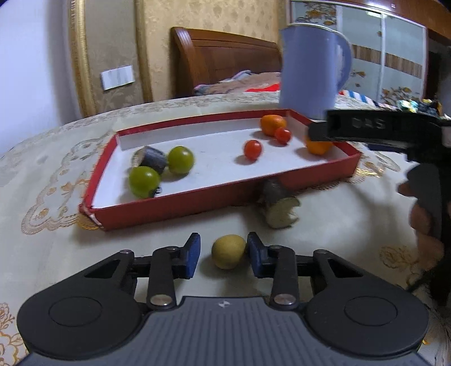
[request] Is the small yellow fruit near column 228, row 251 narrow enough to go between the gripper's fingers at their full opening of 0.05 m? True or false?
[reply] true
[request] where is the red tray near column 180, row 201 relative to the small yellow fruit near column 228, row 251 in camera left/right, up/down, forward/back terms? Measure in meters.
[reply] 0.040 m left, 0.029 m up, 0.050 m forward
